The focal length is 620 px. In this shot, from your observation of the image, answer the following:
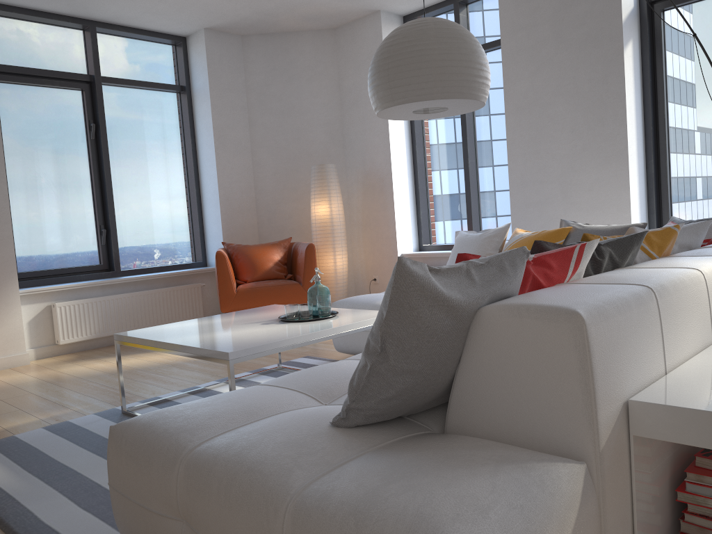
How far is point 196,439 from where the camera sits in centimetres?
157

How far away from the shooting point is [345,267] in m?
6.22

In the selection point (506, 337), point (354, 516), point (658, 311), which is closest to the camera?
point (354, 516)

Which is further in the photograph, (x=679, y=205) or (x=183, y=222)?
(x=183, y=222)

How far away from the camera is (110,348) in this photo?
5.45m

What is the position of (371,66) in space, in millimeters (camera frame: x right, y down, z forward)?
(75, -962, 2958)

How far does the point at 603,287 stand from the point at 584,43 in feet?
12.4

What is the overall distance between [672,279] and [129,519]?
1630 mm

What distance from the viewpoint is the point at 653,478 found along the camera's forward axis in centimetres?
146

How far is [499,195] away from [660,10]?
1.97 metres

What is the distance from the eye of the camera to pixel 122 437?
1.73m

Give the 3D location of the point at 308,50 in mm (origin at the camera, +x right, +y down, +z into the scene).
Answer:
(-503, -2285, 6506)

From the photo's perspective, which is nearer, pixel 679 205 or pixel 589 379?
pixel 589 379

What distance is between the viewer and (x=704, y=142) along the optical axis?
4.60 meters

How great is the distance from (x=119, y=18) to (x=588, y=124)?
14.0 feet

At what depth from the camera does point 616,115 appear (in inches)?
180

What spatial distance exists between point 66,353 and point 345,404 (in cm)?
458

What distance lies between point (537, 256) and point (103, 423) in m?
2.41

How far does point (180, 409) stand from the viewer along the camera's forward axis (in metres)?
1.78

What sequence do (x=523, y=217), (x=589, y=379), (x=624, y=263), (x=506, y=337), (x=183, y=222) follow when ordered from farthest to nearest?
(x=183, y=222) > (x=523, y=217) > (x=624, y=263) > (x=506, y=337) > (x=589, y=379)

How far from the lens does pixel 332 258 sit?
613cm

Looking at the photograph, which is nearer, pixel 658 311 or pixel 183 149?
pixel 658 311

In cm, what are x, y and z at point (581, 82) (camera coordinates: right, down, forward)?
(173, -141, 473)
